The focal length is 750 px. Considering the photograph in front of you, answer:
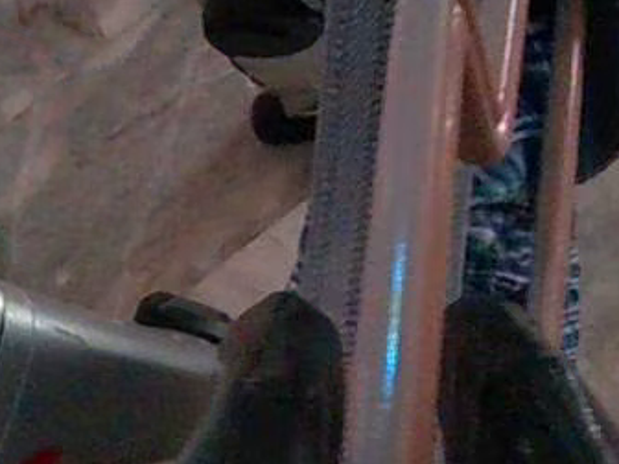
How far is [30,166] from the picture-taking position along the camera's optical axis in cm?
89.8

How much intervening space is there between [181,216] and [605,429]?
794mm

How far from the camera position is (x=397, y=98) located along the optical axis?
0.106m

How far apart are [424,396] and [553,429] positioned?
0.023 meters

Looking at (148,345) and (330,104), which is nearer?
(330,104)

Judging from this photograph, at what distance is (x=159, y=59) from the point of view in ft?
2.887

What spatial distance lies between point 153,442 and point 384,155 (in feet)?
0.991

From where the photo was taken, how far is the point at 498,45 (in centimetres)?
13.7

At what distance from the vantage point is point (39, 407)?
0.304 metres

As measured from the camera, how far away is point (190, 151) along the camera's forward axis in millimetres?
851

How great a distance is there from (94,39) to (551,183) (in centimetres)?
83.3

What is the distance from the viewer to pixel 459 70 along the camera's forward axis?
10.8cm

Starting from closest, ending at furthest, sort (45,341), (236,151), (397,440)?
(397,440) → (45,341) → (236,151)

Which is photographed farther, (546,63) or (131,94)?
(131,94)

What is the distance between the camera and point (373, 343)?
9.0cm

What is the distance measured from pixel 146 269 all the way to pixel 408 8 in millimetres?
761

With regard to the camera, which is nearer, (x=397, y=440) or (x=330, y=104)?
(x=397, y=440)

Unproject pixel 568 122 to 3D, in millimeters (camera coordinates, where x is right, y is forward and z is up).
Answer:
(58, 168, 25)

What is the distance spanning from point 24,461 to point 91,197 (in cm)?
59.9

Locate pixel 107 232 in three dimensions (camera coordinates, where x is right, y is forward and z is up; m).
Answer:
(-0.230, 0.859, -0.002)

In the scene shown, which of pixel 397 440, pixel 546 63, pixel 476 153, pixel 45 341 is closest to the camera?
pixel 397 440

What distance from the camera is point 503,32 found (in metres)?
0.140

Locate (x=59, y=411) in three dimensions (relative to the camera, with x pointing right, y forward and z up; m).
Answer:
(-0.105, 0.313, -0.076)
